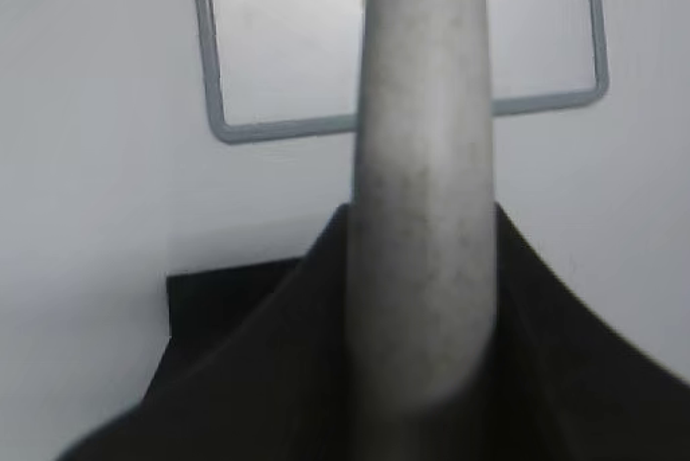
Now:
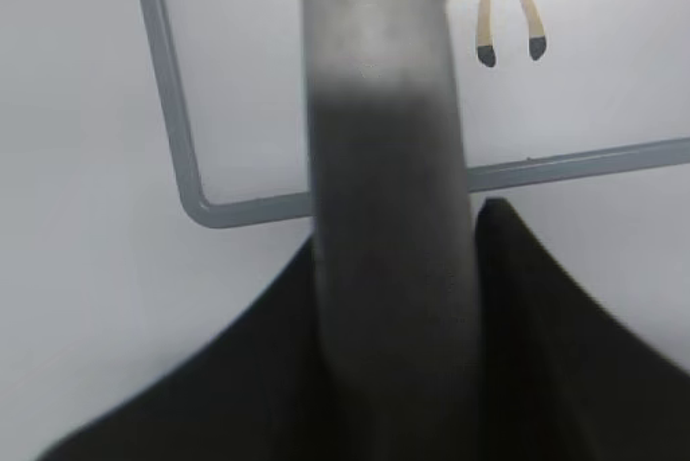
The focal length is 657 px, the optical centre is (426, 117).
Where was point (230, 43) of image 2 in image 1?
[251, 22]
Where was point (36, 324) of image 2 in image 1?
[84, 205]
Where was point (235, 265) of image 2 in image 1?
[237, 166]
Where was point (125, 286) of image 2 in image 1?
[156, 179]
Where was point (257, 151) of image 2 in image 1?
[262, 91]
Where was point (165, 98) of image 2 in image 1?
[203, 54]
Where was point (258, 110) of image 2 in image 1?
[265, 65]
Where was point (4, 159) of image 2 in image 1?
[76, 86]
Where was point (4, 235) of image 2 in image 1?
[68, 140]
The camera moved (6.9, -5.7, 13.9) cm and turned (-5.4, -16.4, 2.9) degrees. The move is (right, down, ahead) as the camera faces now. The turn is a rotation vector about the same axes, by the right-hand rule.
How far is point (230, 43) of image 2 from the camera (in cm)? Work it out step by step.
In image 1: (251, 22)
Lens distortion: small
Corrected for the turn = (251, 22) rotated by (5.4, 16.4, -2.9) degrees = (436, -34)
Disparity in x = 436 - 230 = 206 px
Pixels from centre = 436 - 426 = 10 px
Depth = (focal length · move right - pixels from centre · move ahead) / disparity = (657 · 6.9 - 10 · 13.9) / 206 = (4533.3 - 139) / 206 = 4394.3 / 206 = 21.3 cm
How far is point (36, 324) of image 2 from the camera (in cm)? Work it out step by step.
In image 1: (84, 205)
Lens distortion: small
Corrected for the turn = (84, 205) rotated by (5.4, 16.4, -2.9) degrees = (302, 148)
Disparity in x = 302 - 36 = 266 px
Pixels from centre = 302 - 426 = -124 px
Depth = (focal length · move right - pixels from centre · move ahead) / disparity = (657 · 6.9 - (-124) · 13.9) / 266 = (4533.3 - (-1723.6)) / 266 = 6256.9 / 266 = 23.5 cm
